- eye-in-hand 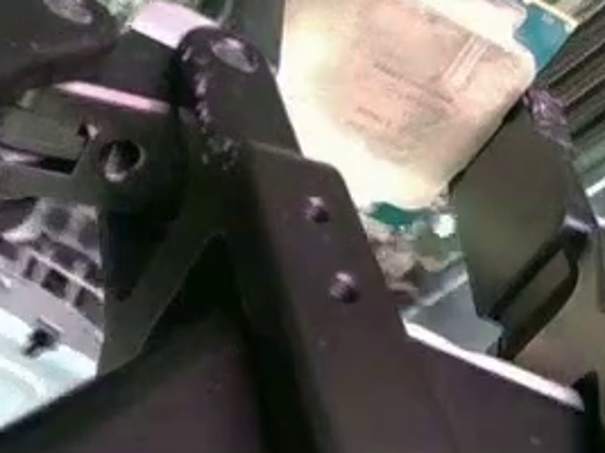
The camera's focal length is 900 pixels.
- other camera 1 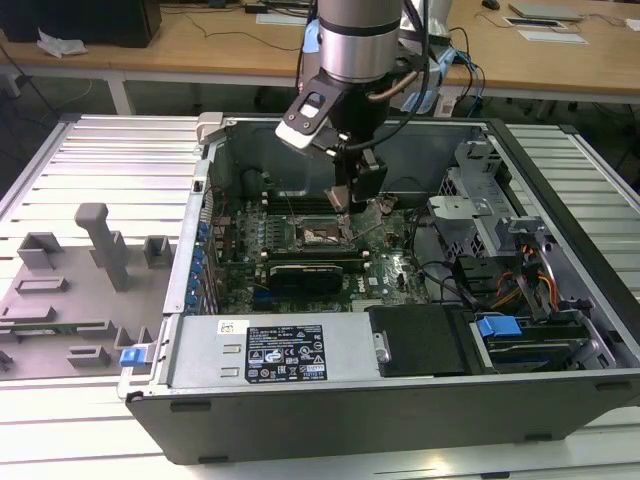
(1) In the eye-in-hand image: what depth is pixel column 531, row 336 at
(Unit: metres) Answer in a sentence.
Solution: Pixel column 531, row 336 lies at roughly 0.119 metres from the camera.
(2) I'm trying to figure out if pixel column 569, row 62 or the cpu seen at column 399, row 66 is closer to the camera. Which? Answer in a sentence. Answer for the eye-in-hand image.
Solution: Out of pixel column 569, row 62 and the cpu seen at column 399, row 66, closest to the camera is the cpu seen at column 399, row 66.
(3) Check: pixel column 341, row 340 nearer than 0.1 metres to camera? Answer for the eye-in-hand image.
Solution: Yep.
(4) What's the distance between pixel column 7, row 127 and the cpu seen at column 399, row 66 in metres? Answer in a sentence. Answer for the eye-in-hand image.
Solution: The cpu seen at column 399, row 66 lies at a distance from pixel column 7, row 127 of about 0.066 metres.
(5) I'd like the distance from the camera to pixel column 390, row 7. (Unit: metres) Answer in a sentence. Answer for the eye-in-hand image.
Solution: As far as I can tell, pixel column 390, row 7 is 0.135 metres from the camera.
